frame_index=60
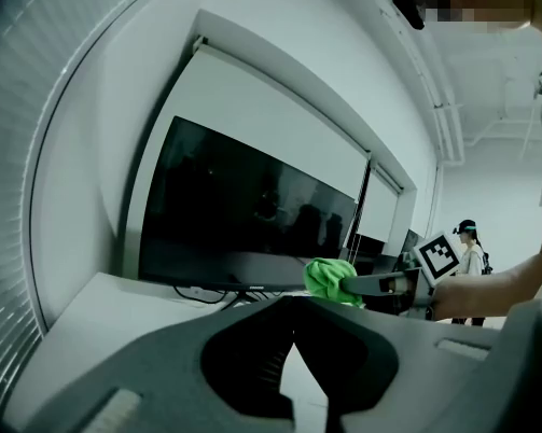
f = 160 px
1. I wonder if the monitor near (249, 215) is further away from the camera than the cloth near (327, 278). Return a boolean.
true
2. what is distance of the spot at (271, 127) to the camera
roughly 0.740 metres
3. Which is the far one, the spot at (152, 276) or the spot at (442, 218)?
the spot at (442, 218)
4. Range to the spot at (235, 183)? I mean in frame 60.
roughly 0.374 metres
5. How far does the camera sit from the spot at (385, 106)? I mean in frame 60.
roughly 0.928 metres
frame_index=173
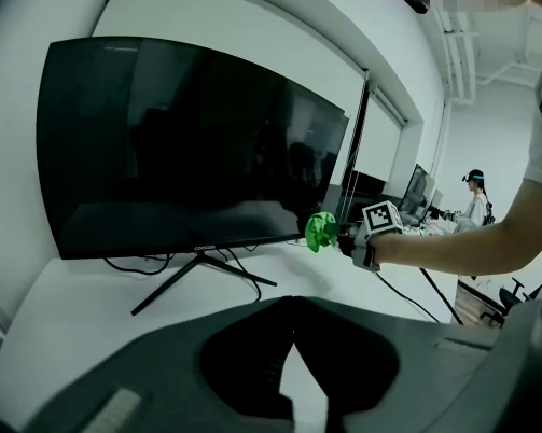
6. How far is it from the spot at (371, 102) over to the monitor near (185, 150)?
roughly 1.250 metres
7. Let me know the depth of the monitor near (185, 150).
roughly 0.242 metres
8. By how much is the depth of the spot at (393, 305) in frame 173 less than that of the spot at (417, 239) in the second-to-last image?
0.528 metres
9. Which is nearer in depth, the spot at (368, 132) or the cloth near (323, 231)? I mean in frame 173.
the cloth near (323, 231)
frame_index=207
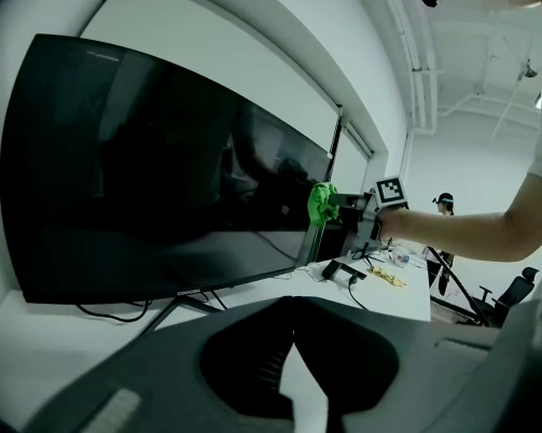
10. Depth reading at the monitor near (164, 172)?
roughly 0.207 metres
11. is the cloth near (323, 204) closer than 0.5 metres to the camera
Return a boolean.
true
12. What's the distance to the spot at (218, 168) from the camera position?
roughly 0.253 metres
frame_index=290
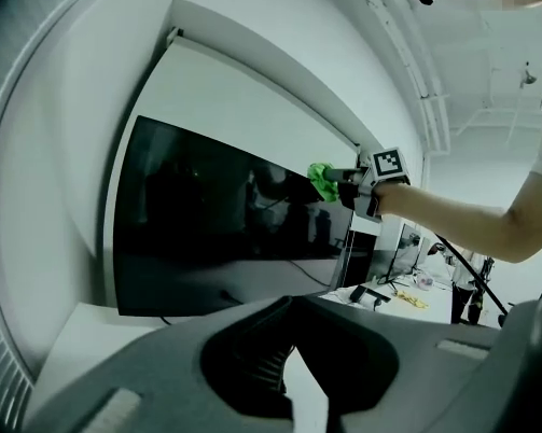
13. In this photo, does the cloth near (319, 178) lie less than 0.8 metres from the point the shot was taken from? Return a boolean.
true
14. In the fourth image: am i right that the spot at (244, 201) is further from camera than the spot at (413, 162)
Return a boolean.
false
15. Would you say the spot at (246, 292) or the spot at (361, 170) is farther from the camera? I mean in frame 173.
the spot at (361, 170)
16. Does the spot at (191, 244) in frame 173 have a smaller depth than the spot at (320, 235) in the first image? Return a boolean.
true
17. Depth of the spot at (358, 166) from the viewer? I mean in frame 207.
roughly 1.390 metres
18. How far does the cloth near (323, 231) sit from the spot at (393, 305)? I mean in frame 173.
roughly 0.314 metres
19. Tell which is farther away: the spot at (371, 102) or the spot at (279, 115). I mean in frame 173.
the spot at (371, 102)
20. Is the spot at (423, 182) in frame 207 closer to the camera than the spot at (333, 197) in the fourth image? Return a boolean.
false
